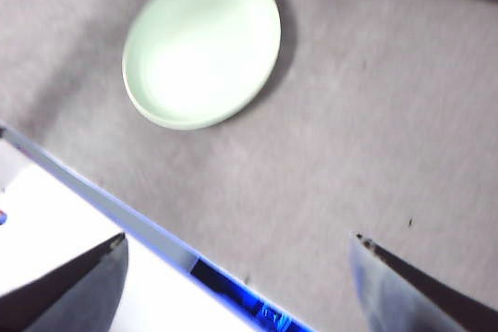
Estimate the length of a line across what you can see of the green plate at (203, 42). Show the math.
Real span ≈ 19.8 cm
Opposite edges: (125, 86), (277, 10)
Span in the image = √((277 − 125)² + (86 − 10)²) = 170 px
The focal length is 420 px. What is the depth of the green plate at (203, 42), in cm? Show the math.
Depth = focal length × real span / span in the image = 420 × 19.8 / 170 = 48.9 cm
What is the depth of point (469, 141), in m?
0.37
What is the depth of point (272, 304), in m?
0.40
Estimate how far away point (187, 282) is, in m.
0.44
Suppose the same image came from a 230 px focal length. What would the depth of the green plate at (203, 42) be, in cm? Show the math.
Depth = focal length × real span / span in the image = 230 × 19.8 / 170 = 26.8 cm
